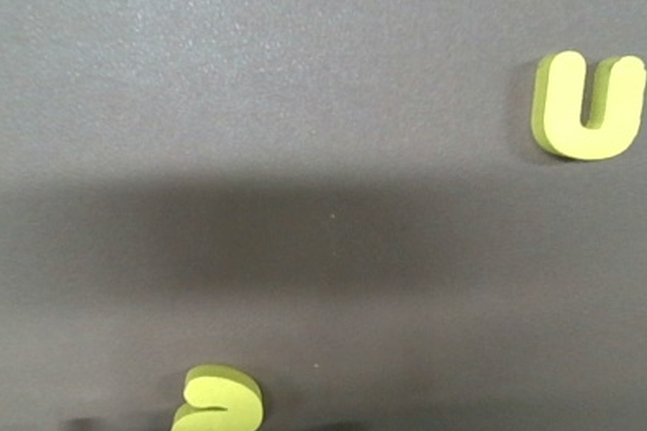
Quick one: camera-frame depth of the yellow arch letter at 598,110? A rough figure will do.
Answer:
I'd say 0.15 m.
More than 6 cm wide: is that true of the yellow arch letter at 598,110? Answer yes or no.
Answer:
no
